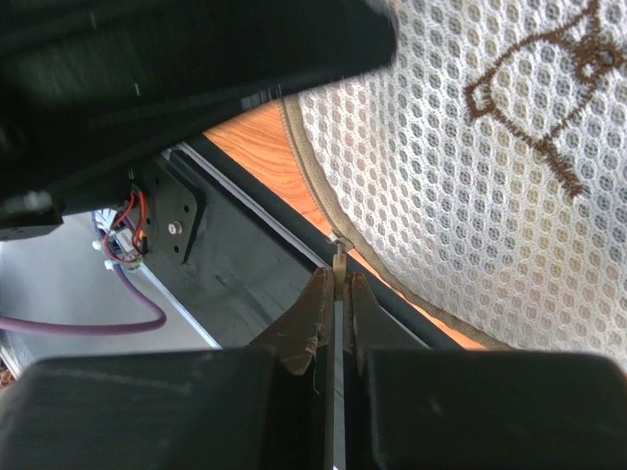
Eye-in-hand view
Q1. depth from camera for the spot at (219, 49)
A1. About 0.077m

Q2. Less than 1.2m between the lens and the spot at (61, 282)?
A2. Yes

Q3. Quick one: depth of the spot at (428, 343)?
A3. About 0.240m

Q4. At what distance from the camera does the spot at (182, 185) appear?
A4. About 0.333m

